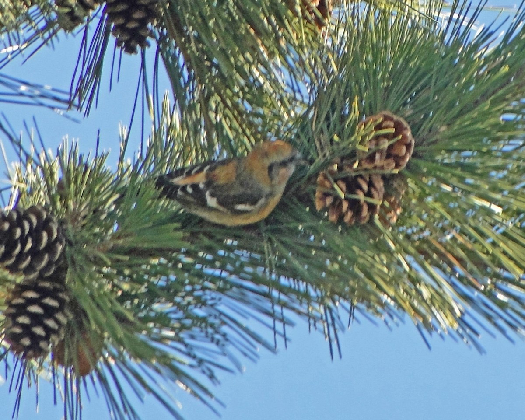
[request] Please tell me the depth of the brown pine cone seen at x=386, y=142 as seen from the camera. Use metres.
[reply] 0.930
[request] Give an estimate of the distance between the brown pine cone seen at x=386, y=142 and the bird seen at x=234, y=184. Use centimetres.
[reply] 29.9
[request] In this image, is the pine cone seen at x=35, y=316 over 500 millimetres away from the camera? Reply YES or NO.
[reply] YES
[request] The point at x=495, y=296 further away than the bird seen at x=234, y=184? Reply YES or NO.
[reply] NO
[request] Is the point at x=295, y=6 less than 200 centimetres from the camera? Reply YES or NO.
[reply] YES
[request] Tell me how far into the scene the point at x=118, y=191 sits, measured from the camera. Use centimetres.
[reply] 103.6
